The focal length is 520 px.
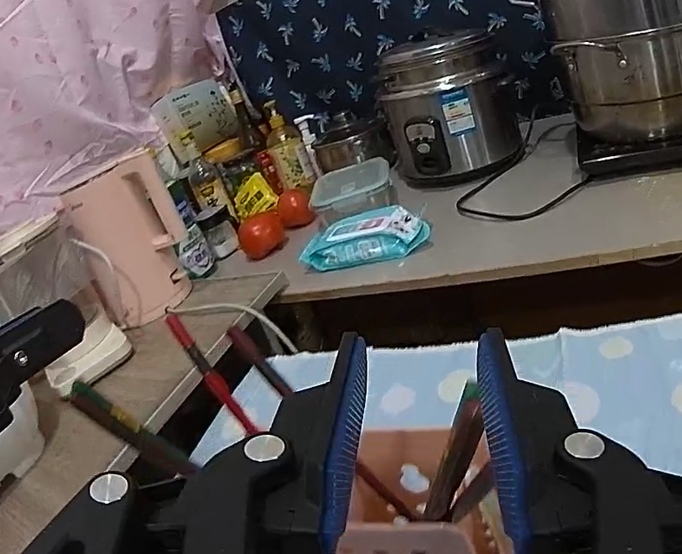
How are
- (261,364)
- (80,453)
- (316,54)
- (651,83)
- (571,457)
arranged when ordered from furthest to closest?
1. (316,54)
2. (651,83)
3. (80,453)
4. (261,364)
5. (571,457)

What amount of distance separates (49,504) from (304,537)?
0.525 meters

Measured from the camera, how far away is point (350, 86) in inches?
48.06

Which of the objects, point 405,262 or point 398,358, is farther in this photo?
point 405,262

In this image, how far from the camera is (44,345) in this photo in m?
0.167

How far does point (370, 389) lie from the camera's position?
528 millimetres

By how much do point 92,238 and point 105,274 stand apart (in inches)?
2.24

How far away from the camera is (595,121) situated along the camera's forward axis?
719 mm

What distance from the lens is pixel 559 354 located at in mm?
467

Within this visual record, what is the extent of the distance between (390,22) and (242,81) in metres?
0.450

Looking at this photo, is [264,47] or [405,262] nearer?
[405,262]

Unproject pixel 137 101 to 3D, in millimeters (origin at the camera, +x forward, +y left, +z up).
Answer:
(1087, 482, 386)

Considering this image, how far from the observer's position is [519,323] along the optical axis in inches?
29.03

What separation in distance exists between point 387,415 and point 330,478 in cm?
41.9

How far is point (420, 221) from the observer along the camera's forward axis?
77.3 centimetres

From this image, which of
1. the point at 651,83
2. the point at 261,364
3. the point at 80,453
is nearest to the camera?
the point at 261,364

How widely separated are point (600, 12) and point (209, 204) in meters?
0.812

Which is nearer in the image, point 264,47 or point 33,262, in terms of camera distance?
point 33,262

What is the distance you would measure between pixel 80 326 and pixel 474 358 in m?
0.410

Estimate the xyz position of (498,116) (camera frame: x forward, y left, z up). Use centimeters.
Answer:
(86.9, -27.9, 28.7)

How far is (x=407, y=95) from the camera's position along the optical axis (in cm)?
86.6

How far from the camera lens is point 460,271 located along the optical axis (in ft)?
2.113

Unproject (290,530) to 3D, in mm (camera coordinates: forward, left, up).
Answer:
(71, 8, -37)
